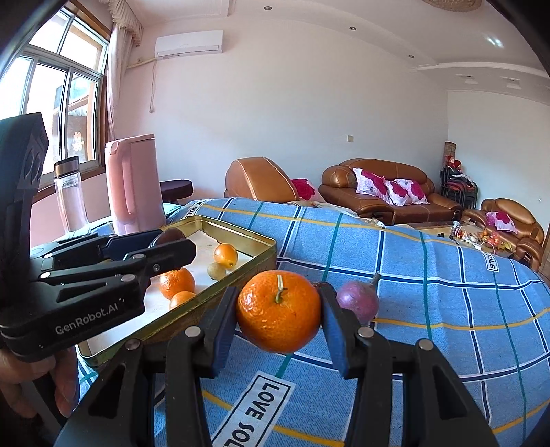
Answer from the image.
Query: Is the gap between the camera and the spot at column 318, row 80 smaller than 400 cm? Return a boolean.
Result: True
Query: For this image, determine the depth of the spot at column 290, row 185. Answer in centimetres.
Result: Somewhere near 128.3 cm.
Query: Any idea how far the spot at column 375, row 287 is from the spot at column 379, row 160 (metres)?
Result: It comes to 2.919 m.
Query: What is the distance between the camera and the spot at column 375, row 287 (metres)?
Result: Looks like 0.219 m.
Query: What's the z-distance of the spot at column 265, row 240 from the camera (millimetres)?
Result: I'd estimate 314 mm.
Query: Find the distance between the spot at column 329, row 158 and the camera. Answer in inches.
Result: The camera is 102.0 in from the spot at column 329, row 158.
